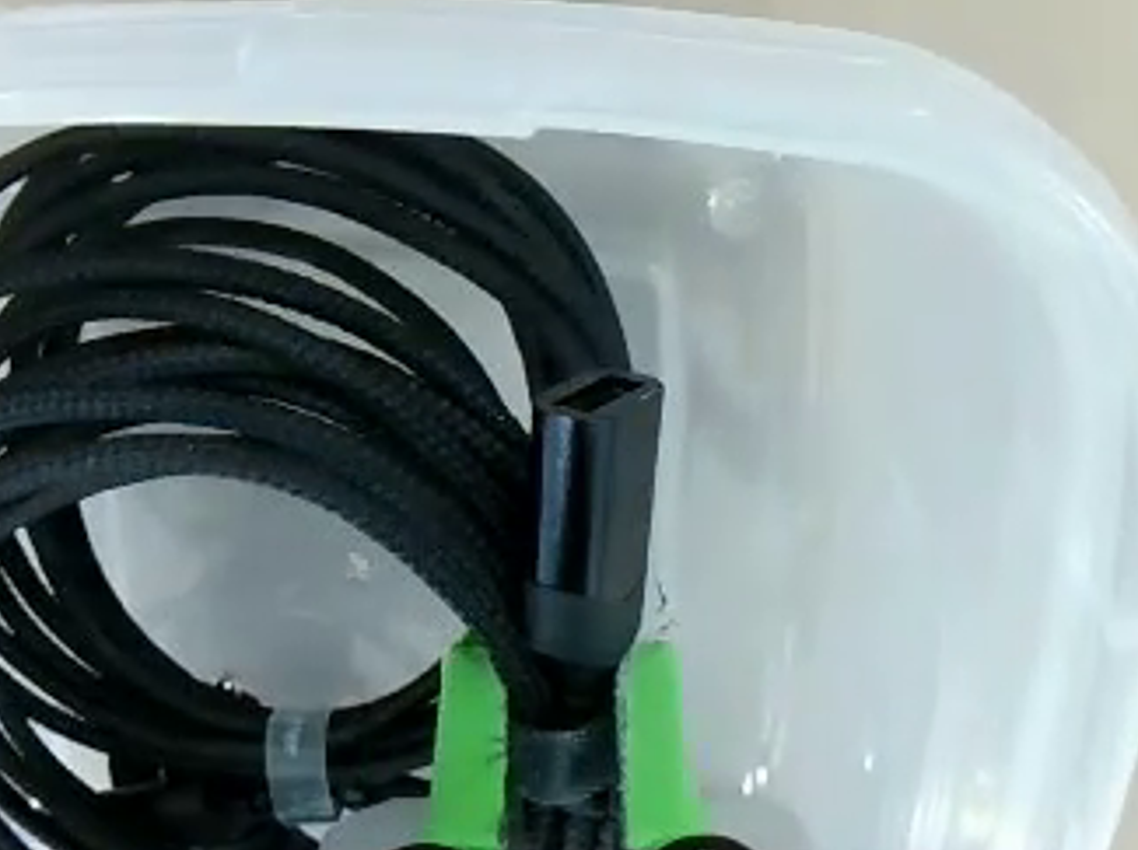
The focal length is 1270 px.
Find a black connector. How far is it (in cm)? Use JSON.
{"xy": [597, 428], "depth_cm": 13.0}
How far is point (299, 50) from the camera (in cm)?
9.9
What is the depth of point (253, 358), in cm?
14.4
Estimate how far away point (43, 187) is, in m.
0.162
